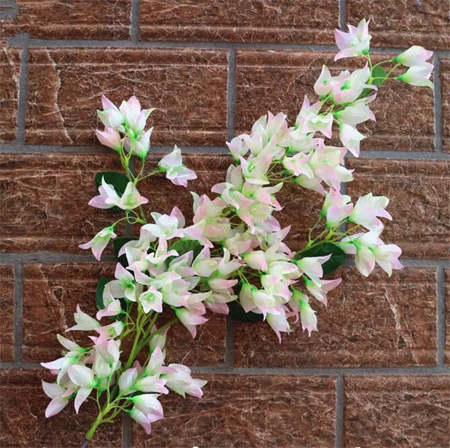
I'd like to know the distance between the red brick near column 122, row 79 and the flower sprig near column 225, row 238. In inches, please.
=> I'd say 9.4 in.
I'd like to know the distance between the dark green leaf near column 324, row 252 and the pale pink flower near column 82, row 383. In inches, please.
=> I'd say 12.2 in.
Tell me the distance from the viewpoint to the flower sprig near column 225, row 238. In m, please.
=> That's 0.909 m.
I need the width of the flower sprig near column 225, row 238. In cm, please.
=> I'd estimate 34.8 cm.
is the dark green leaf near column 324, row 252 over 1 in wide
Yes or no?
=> Yes
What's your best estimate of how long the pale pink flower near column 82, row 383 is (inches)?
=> My estimate is 2.0 in.
